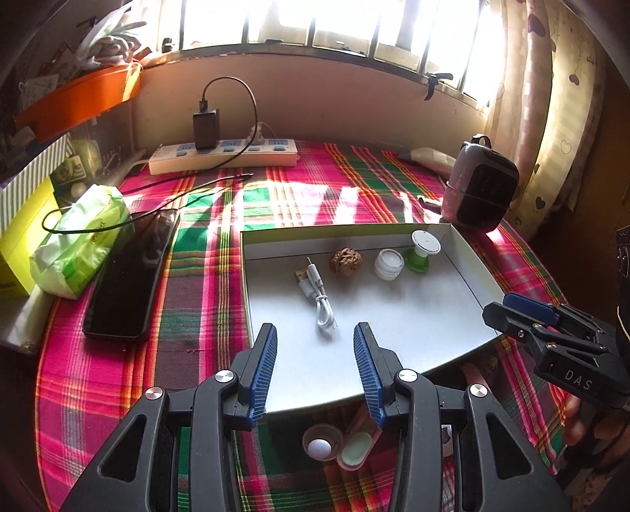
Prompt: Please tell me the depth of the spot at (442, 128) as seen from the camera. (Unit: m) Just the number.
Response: 0.511

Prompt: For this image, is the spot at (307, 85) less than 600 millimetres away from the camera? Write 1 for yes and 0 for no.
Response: 1

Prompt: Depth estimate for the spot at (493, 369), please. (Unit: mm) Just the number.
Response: 147

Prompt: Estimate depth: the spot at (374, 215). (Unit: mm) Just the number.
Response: 304

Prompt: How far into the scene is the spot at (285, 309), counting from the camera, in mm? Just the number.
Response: 190

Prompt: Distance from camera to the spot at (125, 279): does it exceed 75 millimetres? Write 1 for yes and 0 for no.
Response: 1

